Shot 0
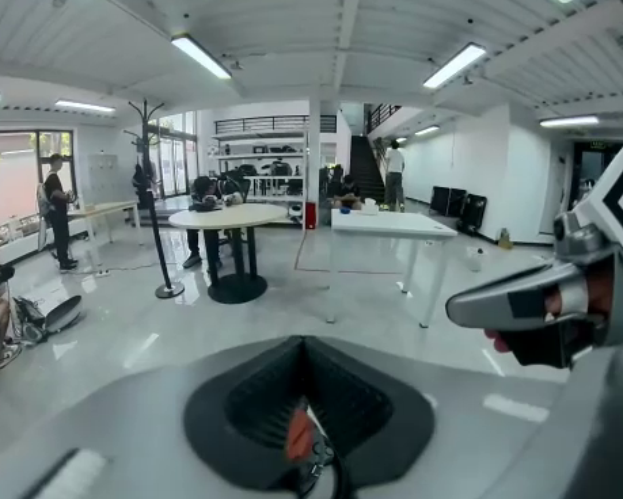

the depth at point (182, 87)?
approximately 271 centimetres
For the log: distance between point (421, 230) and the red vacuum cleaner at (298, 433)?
approximately 111 centimetres
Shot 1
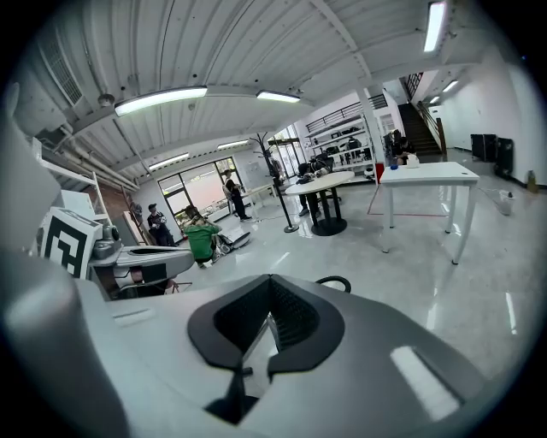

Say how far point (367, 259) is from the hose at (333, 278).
approximately 51 centimetres
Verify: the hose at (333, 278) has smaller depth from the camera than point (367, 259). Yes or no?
yes
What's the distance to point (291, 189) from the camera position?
approximately 175 centimetres
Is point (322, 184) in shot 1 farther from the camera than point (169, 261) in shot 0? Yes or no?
no
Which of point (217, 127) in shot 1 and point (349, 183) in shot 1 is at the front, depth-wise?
point (217, 127) in shot 1
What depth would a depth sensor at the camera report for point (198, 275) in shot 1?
approximately 186 centimetres
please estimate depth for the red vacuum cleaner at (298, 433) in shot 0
approximately 45 centimetres
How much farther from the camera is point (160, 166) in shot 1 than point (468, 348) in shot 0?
254 centimetres
